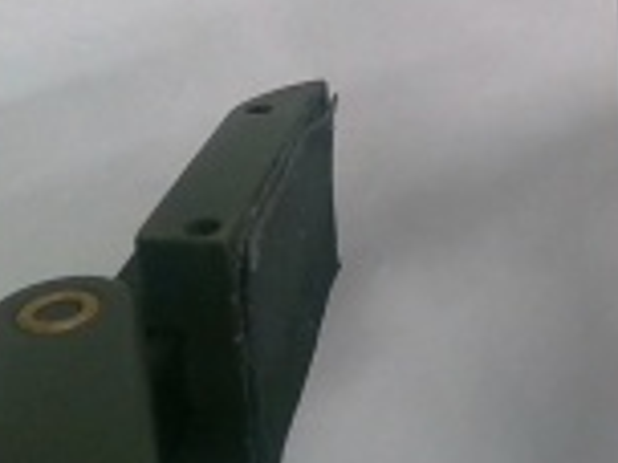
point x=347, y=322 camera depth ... 0.15 metres
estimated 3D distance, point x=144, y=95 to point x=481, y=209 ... 0.07 metres
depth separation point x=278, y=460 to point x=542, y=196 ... 0.09 metres
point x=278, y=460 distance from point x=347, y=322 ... 0.06 metres
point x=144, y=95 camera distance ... 0.15 metres
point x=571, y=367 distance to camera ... 0.17 metres
